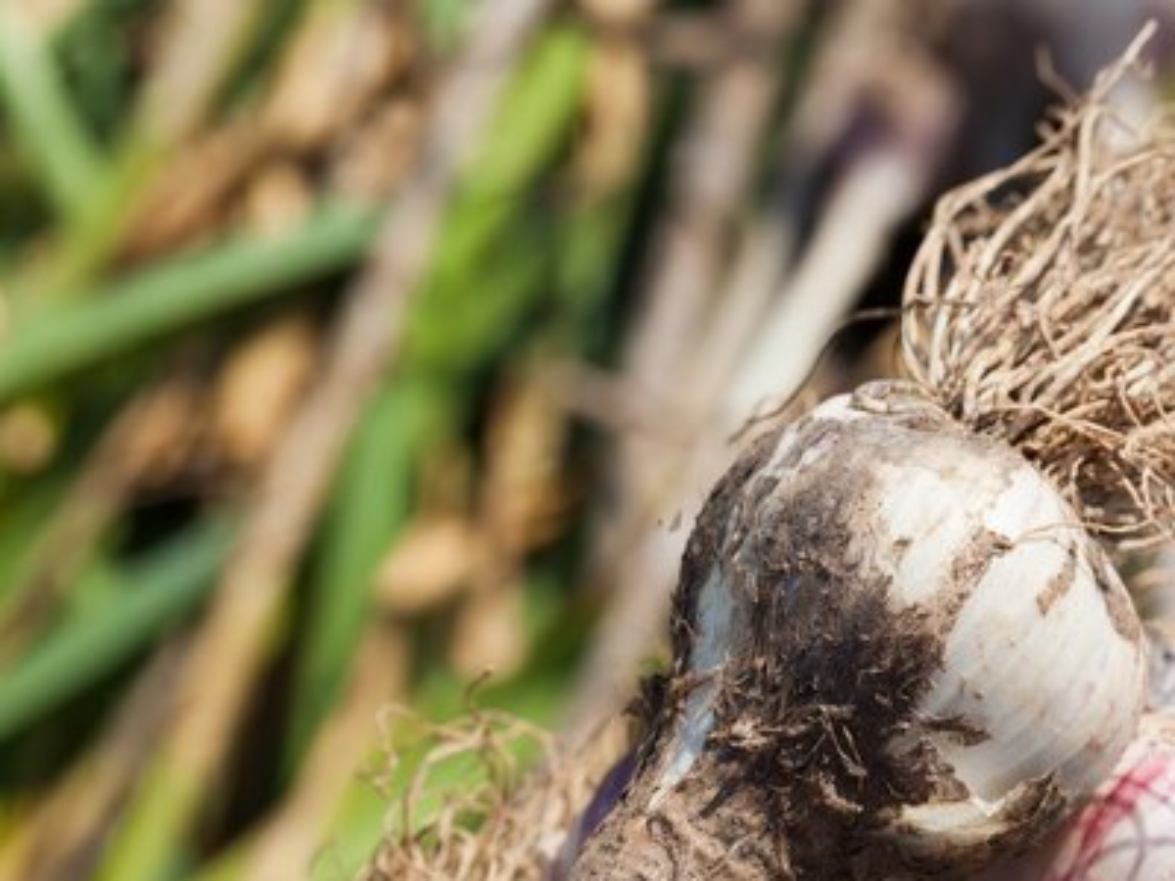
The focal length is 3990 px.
### If I'm looking through this camera, how far away is the papery garlic husk located at (x=900, y=641)? Report lengths in millimetres. Use a full sentence.
The range from the camera to the papery garlic husk located at (x=900, y=641) is 411 mm.

### Taking depth into account, what's the distance between pixel (x=1026, y=377) and the papery garlic husk located at (x=900, y=641)? Report lengths in millimetres. Use a full sentence.
From pixel (x=1026, y=377) to the papery garlic husk located at (x=900, y=641) it is 42 mm.

### What distance separates pixel (x=1073, y=327) from the camera? Report lengths in millimetres. Use a full sentence.
From the lens, pixel (x=1073, y=327) is about 446 mm away.

### What's the distance from my viewpoint to pixel (x=1108, y=506)? Report lengths in millimetres. Use a full sentence.
Seen from the camera, pixel (x=1108, y=506) lies at a depth of 451 mm.

### Tell me the distance from the viewpoint to pixel (x=1026, y=377). Report lengths in millimetres. Use a full sentence.
The z-distance from the camera to pixel (x=1026, y=377) is 438 mm.

### What's the distance to pixel (x=1152, y=800) from the camera position? Report lengths in millimetres. Use a full sentence.
The depth of pixel (x=1152, y=800) is 431 mm.

### Tell me how far it is between pixel (x=1073, y=327) and pixel (x=1152, y=800). Report lengths in millimetres. Use a full sentence.
The actual distance between pixel (x=1073, y=327) and pixel (x=1152, y=800) is close to 55 mm.

